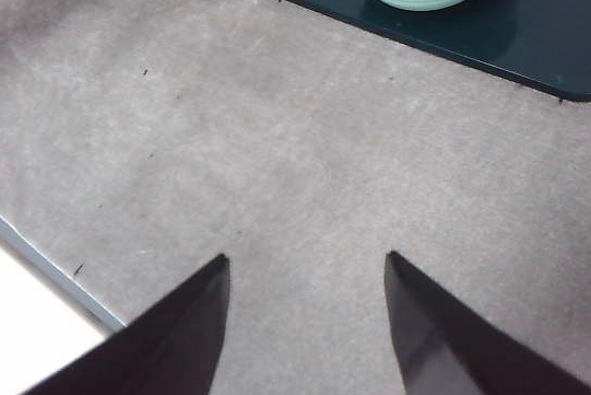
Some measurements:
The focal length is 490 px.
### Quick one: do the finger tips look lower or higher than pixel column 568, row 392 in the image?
higher

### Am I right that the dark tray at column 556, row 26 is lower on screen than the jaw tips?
no

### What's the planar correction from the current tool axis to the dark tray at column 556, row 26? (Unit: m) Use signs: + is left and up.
(-0.158, 0.032)

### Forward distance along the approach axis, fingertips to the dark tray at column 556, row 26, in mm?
215

